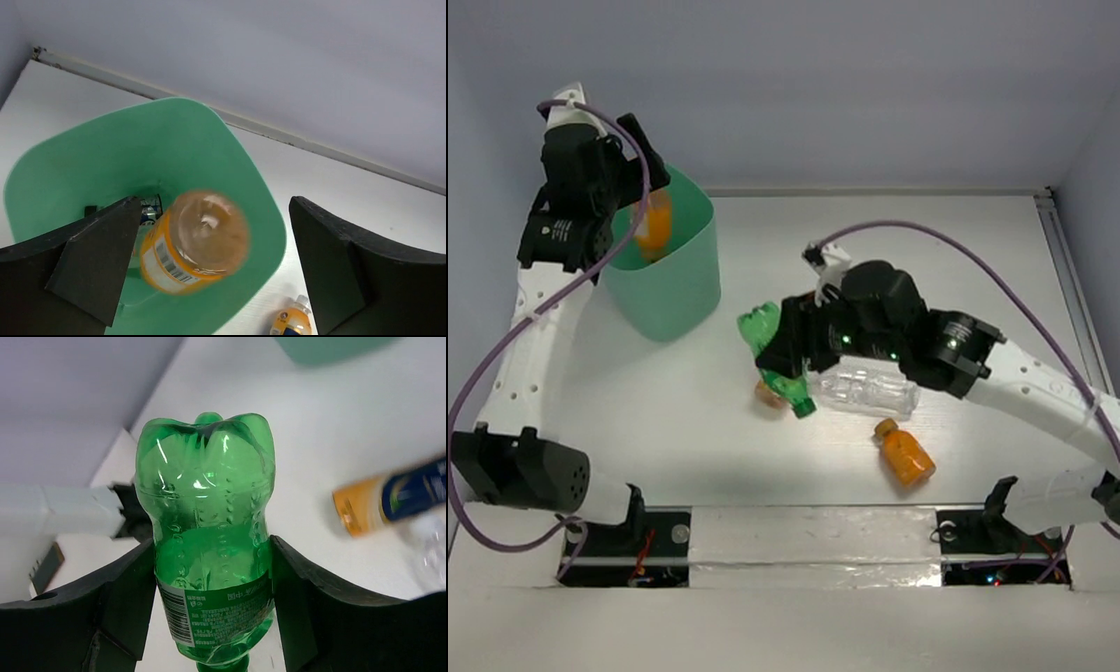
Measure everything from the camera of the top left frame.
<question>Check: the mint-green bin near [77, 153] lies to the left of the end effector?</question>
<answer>Yes.</answer>
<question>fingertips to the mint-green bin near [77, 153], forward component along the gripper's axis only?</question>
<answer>Approximately 3.9 inches.</answer>
